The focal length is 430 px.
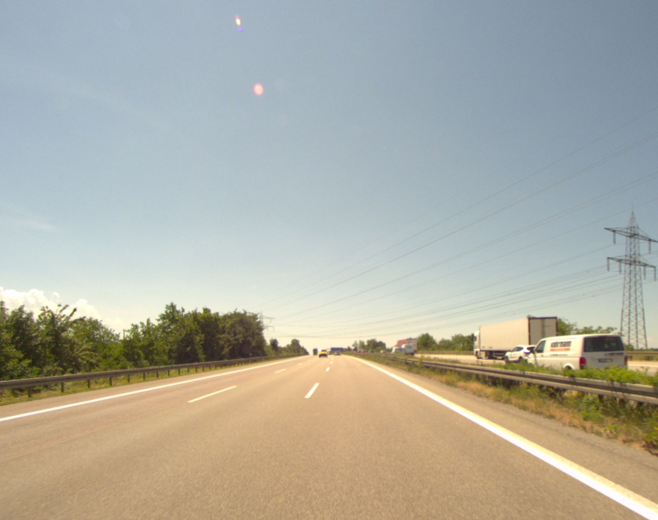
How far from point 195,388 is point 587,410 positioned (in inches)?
639

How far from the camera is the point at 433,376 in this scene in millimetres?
21308

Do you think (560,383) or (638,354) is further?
(638,354)

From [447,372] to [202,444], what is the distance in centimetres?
1604

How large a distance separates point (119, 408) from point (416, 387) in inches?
413

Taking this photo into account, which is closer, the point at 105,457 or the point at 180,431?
the point at 105,457

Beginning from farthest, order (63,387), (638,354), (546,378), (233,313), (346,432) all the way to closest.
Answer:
(233,313), (63,387), (638,354), (546,378), (346,432)

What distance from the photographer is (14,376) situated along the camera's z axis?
19.6 metres

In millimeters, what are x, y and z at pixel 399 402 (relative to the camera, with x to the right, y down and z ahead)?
(2073, 4138, 11989)

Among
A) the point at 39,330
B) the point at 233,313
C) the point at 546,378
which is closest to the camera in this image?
the point at 546,378

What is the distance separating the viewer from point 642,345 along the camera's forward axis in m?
12.7

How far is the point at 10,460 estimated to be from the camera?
269 inches

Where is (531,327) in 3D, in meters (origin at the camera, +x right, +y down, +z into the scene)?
(17.81, 5.92, 37.08)

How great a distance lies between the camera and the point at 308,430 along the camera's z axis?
27.3ft

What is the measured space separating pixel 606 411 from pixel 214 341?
1983 inches

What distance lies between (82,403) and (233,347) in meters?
47.8

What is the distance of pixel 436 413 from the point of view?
979 cm

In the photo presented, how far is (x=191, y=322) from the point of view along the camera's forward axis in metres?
47.6

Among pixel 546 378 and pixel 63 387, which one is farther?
pixel 63 387

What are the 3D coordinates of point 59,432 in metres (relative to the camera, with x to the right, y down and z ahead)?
(-6.06, 3.85, 9.26)

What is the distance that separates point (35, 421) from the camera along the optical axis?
1108 cm

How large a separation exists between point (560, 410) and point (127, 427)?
10.3 metres

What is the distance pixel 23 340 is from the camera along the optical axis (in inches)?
858
